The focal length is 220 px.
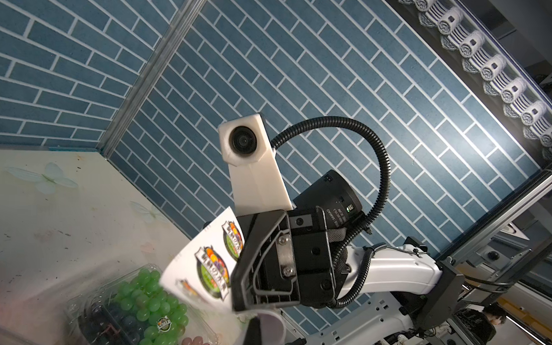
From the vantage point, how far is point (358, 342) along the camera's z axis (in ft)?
1.260

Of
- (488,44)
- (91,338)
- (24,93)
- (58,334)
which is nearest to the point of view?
(91,338)

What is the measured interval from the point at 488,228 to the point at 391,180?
0.268 metres

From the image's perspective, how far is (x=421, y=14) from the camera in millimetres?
592

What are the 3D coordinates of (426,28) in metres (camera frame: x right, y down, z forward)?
(0.360, -0.322, 0.596)

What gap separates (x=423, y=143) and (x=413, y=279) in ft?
1.312

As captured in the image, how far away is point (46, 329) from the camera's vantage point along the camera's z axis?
0.260m

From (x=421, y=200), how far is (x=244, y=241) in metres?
0.653

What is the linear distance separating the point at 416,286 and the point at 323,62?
52.1 centimetres

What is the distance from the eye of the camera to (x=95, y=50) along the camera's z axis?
487 millimetres

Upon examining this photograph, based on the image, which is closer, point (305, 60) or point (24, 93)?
point (24, 93)

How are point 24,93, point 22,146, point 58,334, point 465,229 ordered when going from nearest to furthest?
1. point 58,334
2. point 24,93
3. point 22,146
4. point 465,229

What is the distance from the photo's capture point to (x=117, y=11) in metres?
0.479

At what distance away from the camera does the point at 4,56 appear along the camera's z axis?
1.199 ft

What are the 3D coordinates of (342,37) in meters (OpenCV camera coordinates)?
(0.165, -0.319, 0.608)

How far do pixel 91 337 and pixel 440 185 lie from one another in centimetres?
79.3

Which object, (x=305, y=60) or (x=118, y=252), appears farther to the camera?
(x=305, y=60)

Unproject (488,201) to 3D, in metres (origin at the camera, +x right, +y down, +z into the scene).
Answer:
(0.564, 0.076, 0.624)

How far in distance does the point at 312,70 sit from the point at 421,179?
0.403 meters

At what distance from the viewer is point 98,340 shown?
0.245 metres

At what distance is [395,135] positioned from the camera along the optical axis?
2.036ft

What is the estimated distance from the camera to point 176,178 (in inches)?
26.72
